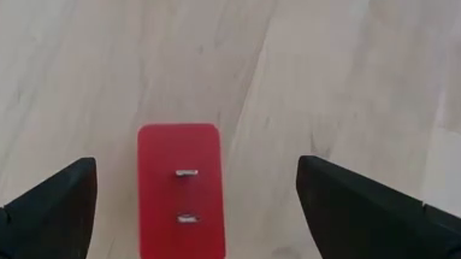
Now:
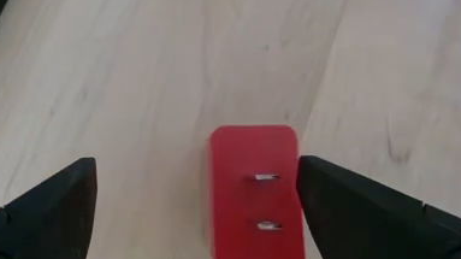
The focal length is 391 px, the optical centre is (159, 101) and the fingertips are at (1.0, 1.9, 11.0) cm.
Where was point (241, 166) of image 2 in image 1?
[166, 162]
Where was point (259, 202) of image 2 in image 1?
[183, 197]
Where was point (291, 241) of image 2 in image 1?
[211, 233]
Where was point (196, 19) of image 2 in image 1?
[133, 20]
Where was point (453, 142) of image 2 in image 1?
[367, 139]
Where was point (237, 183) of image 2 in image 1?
[162, 179]
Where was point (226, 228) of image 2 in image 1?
[151, 222]
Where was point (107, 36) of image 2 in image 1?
[44, 35]
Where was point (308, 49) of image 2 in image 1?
[240, 51]
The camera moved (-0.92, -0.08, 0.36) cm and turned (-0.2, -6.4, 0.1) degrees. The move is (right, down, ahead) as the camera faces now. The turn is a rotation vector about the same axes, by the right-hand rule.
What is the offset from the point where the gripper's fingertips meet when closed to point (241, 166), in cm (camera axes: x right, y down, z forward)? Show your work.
Same point in image 1: (166, 162)
Lens distortion: small
With the camera's turn undone = (166, 162) rotated by (0.2, 6.4, -0.1) degrees = (210, 161)
Parallax in x = 210 - 241 = -31 px
Pixels from centre = 210 - 159 = 51 px
Depth = (focal length · move right - pixels from centre · move ahead) / parallax = (391 · (-0.92) - 51 · 0.36) / (-31) = (-359.72 - 18.36) / (-31) = -378.08 / (-31) = 12.2 cm
Right of the camera = (x - centre x) · depth / focal length = (241 - 159) · 12.2 / 391 = 2.6 cm
Down from the camera = (y - centre y) · depth / focal length = (166 - 101) · 12.2 / 391 = 2.0 cm
Offset = (right, down, depth) - fingertips = (2.6, 2.0, 12.2) - (1.0, 1.9, 11.0) = (1.6, 0.1, 1.2) cm
Would closing now pinch that exact spot? maybe
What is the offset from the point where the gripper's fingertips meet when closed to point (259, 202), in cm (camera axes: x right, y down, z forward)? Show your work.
Same point in image 1: (183, 197)
Lens distortion: small
With the camera's turn undone = (183, 197) rotated by (0.2, 6.4, -0.1) degrees = (227, 197)
Parallax in x = 227 - 259 = -32 px
Pixels from centre = 227 - 159 = 68 px
Depth = (focal length · move right - pixels from centre · move ahead) / parallax = (391 · (-0.92) - 68 · 0.36) / (-32) = (-359.72 - 24.48) / (-32) = -384.2 / (-32) = 12.0 cm
Right of the camera = (x - centre x) · depth / focal length = (259 - 159) · 12.0 / 391 = 3.1 cm
Down from the camera = (y - centre y) · depth / focal length = (202 - 101) · 12.0 / 391 = 3.1 cm
Offset = (right, down, depth) - fingertips = (3.1, 3.1, 12.0) - (1.0, 1.9, 11.0) = (2.1, 1.2, 1.0) cm
Would closing now pinch that exact spot? maybe
